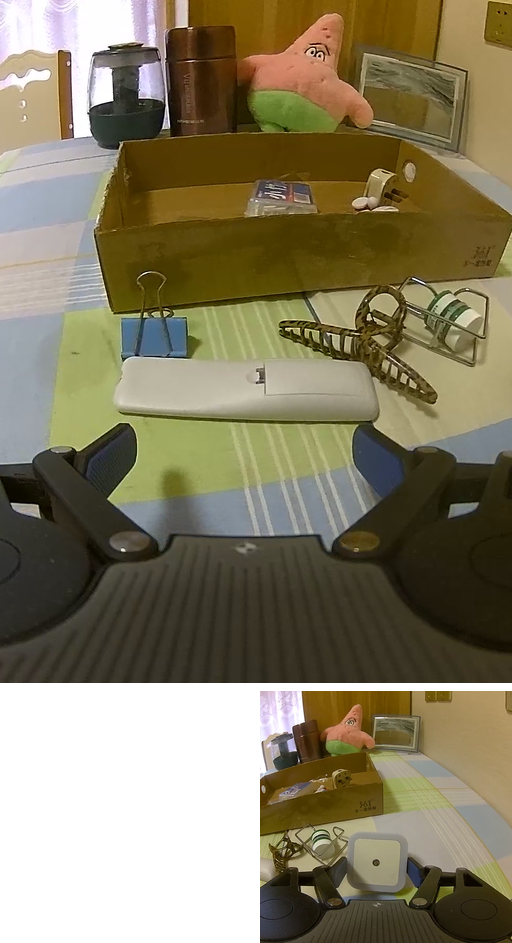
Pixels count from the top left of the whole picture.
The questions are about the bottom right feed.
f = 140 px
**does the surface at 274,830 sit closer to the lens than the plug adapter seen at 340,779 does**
yes

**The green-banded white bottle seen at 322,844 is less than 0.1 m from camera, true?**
no

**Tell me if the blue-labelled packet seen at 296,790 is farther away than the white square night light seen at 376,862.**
yes

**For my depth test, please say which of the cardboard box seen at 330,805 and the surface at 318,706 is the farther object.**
Of the cardboard box seen at 330,805 and the surface at 318,706, the one with the larger depth is the surface at 318,706.

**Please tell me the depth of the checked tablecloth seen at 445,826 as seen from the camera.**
The z-distance from the camera to the checked tablecloth seen at 445,826 is 24.8 cm.

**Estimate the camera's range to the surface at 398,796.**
The distance from the camera to the surface at 398,796 is 32.1 cm.

